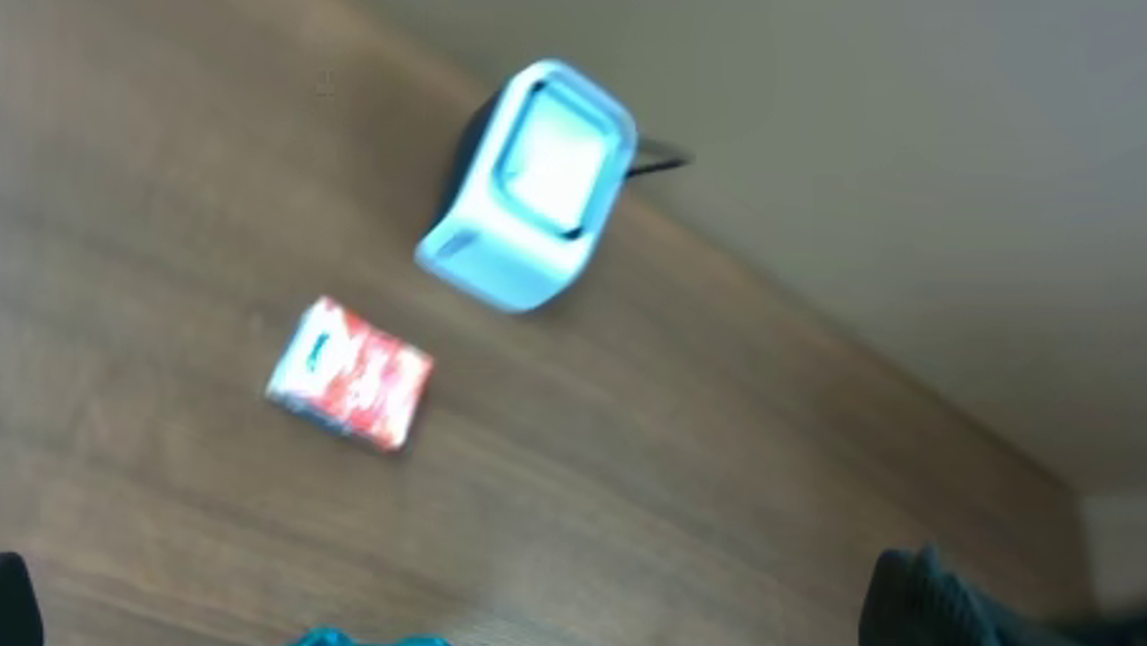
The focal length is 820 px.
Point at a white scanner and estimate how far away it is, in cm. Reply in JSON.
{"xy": [550, 138], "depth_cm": 48.5}
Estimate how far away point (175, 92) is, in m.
0.45
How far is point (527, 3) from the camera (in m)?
0.52
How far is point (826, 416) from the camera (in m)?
0.68
